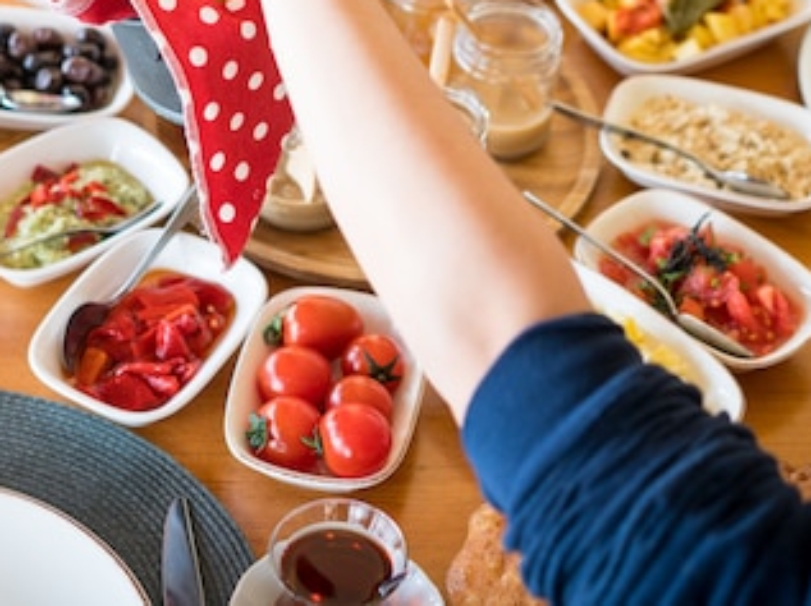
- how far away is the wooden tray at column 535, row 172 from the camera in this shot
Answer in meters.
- 1.46 m
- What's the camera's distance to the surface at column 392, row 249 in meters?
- 1.11 m
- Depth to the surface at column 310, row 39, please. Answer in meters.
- 1.13 m
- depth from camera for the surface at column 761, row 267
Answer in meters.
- 1.39 m
